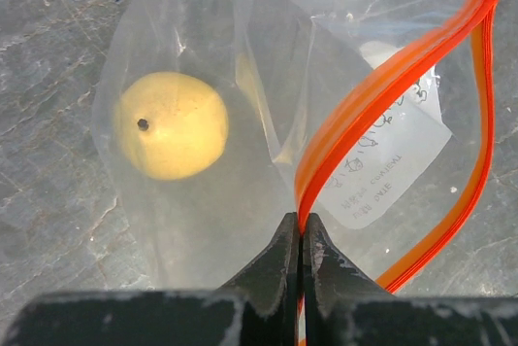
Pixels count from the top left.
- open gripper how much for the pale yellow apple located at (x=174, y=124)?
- Somewhere near 3.7 inches.
